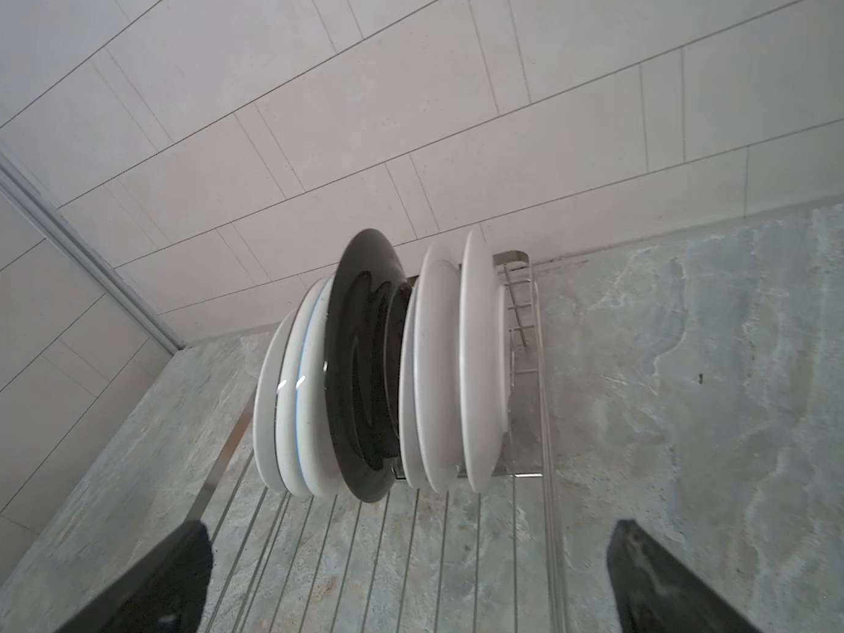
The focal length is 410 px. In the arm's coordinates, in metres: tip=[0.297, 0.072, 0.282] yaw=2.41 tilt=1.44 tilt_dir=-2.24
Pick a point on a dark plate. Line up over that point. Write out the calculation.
Dark plate: at (360, 309)
Spot straight below the gripper: below the image
Offset right in the image ≈ -0.059 m
Offset up in the image ≈ 0.212 m
Image right, in the arm's axes = (cos(yaw), sin(yaw)) = (cos(2.41), sin(2.41)) = (-0.744, 0.668)
Image up, in the arm's axes = (-sin(yaw), cos(yaw)) = (-0.668, -0.744)
Move = offset right × image right + offset up × image up = -0.059 × (-0.744, 0.668) + 0.212 × (-0.668, -0.744) = (-0.098, -0.197) m
New position = tip + move = (0.297, 0.072) + (-0.098, -0.197) = (0.199, -0.125) m
Distance to move = √((-0.098)² + (-0.197)²) = 0.220 m
Lined up already (within 0.02 m)? 0.220 ≥ 0.02, so no
